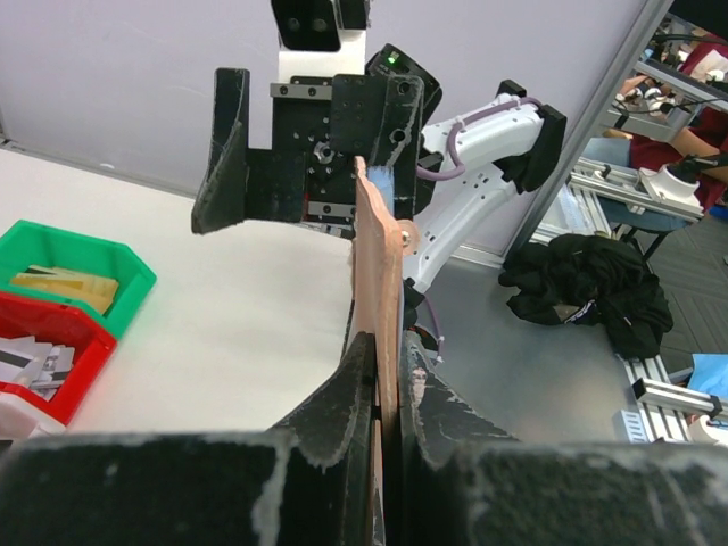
Query: I want to know how far point x=446, y=72 is from the camera. Answer in a sentence.
Result: Along the camera's viewing axis, point x=446, y=72 is 76.8cm out.
Query: I want to know how far point x=112, y=458 is from the camera. Answer in a sentence.
Result: Along the camera's viewing axis, point x=112, y=458 is 3.5cm out.
Query: I want to know how far point x=82, y=171 is from the camera. Answer in a sentence.
Result: Along the camera's viewing axis, point x=82, y=171 is 89.8cm out.
Query: I want to know how far point x=7, y=55 is from the camera. Answer in a sentence.
Result: Along the camera's viewing axis, point x=7, y=55 is 85.9cm out.
Query: I want to know how far point x=559, y=89 is from the camera. Answer in a sentence.
Result: Along the camera's viewing axis, point x=559, y=89 is 76.1cm out.
Query: I want to know how far point x=64, y=23 is from the camera. Answer in a sentence.
Result: Along the camera's viewing axis, point x=64, y=23 is 81.3cm out.
Query: Find the depth of point x=577, y=220. Answer in a sentence.
Result: The distance between the lens and point x=577, y=220 is 118.3cm.
